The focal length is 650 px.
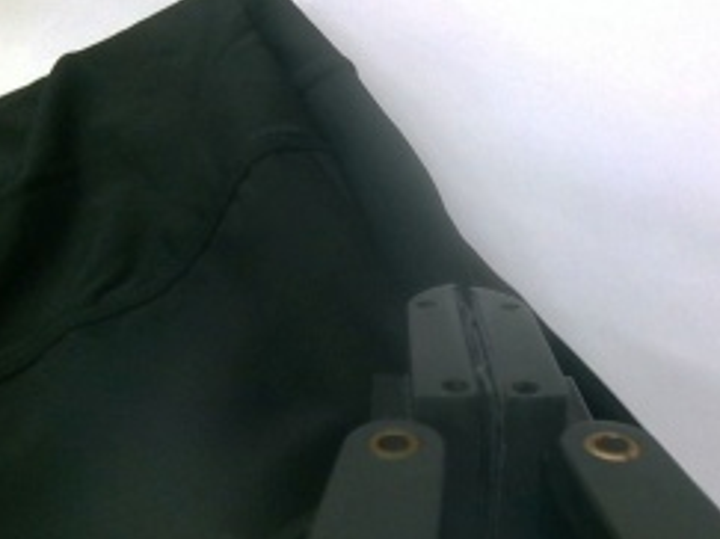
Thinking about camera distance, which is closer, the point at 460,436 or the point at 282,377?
the point at 460,436

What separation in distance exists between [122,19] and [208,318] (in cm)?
15.2

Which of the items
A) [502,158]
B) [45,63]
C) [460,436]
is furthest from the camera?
[45,63]

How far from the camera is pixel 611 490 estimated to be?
60mm

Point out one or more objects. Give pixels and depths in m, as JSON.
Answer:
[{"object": "black cloth", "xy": [78, 285], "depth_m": 0.173}]

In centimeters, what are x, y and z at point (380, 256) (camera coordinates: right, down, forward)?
(0.5, -0.3, 16.1)

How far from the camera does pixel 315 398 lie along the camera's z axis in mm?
135

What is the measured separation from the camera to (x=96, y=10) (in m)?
0.26

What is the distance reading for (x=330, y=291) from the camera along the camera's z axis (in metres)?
0.15

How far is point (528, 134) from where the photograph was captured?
0.623ft

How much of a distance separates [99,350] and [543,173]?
12.6 cm

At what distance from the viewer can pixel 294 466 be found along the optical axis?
125mm

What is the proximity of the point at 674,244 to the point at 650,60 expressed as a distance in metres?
0.07

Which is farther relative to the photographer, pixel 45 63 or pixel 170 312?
pixel 45 63

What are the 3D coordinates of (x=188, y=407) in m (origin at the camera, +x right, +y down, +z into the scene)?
(-0.037, 0.030, 0.140)

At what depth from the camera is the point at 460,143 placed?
192mm

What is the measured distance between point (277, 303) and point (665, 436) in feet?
0.31

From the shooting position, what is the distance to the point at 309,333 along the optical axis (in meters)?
0.15
